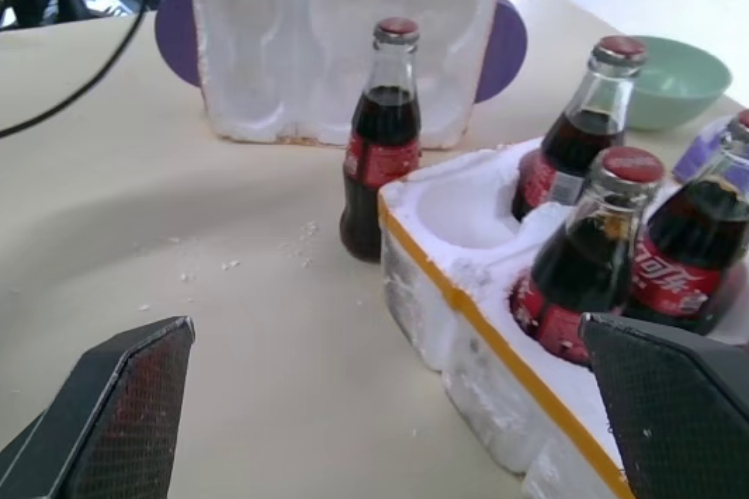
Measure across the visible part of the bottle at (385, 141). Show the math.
True size ≈ 17.5 cm
Edge pixels: (361, 259), (411, 20)
Size in the image = √((411 − 361)² + (259 − 20)²) = 244 px
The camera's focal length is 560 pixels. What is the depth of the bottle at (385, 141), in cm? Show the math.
Distance from the camera = focal length × true size ÷ size in the image = 560 × 17.5 ÷ 244 = 40.2 cm
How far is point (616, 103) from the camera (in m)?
0.319
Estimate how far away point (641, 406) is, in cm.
8.2
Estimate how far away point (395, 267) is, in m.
0.359
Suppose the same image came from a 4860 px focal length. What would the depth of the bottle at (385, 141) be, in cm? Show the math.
Distance from the camera = focal length × true size ÷ size in the image = 4860 × 17.5 ÷ 244 = 348.6 cm
